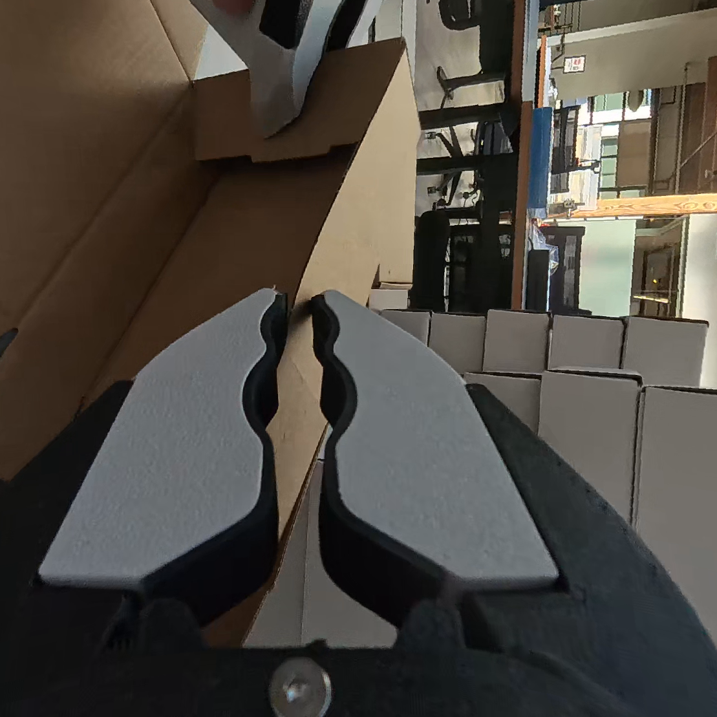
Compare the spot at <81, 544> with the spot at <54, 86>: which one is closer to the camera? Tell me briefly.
The spot at <81, 544> is nearer.
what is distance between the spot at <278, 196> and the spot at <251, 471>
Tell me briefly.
That's roughly 6.0 in.
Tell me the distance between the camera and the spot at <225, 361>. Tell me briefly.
3.9 in, roughly.
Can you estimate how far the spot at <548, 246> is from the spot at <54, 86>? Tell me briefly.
Close to 95.2 in.
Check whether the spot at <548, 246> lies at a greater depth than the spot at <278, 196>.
yes
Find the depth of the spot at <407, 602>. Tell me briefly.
I'd say 2.8 in.
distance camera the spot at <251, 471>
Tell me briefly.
3.0 in from the camera.
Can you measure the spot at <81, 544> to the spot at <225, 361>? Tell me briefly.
1.6 in or so.
